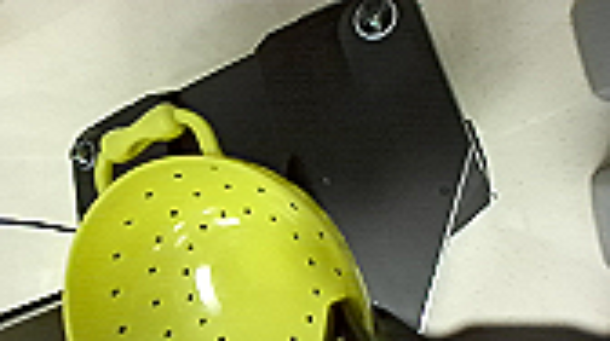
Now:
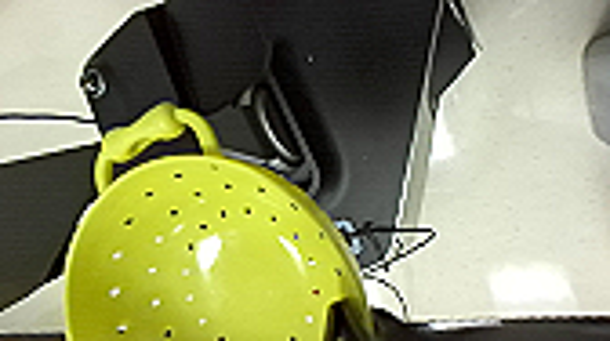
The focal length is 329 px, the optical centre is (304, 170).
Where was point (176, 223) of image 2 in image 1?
moved
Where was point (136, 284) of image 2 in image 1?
moved
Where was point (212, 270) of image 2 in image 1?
moved
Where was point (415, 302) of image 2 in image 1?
out of view
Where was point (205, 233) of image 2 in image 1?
moved
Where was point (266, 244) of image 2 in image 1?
moved
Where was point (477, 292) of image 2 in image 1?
out of view
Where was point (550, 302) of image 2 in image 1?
out of view
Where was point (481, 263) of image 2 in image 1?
out of view
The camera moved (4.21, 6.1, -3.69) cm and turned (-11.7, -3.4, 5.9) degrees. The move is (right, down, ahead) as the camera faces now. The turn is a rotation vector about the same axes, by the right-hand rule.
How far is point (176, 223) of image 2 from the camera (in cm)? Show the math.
In image 1: it moved, so can't triangulate
Depth by eye ≈ 15.5 cm
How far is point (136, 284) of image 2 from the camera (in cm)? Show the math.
In image 1: it moved, so can't triangulate
Depth by eye ≈ 15.2 cm
